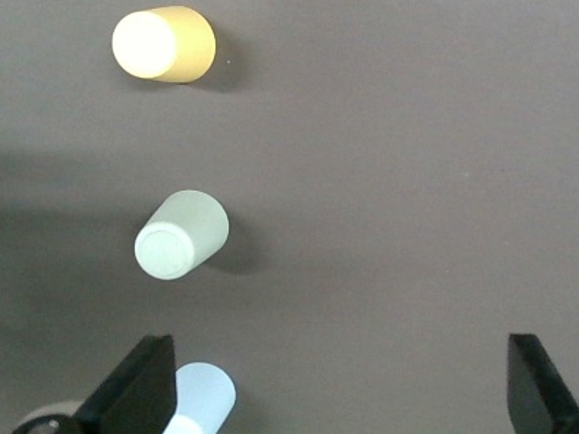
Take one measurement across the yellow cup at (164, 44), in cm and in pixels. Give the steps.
Actual size ≈ 6.5 cm
Endpoints: (164, 8), (164, 81)
Apparent size = 81 − 8 = 73 px
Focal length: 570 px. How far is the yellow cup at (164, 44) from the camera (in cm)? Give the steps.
Depth = focal length × actual size ÷ apparent size = 570 × 6.5 ÷ 73 = 50.8 cm
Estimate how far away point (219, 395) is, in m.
0.614
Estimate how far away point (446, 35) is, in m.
0.562
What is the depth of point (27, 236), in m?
0.613
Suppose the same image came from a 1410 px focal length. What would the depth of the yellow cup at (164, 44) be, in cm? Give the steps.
Depth = focal length × actual size ÷ apparent size = 1410 × 6.5 ÷ 73 = 125.5 cm
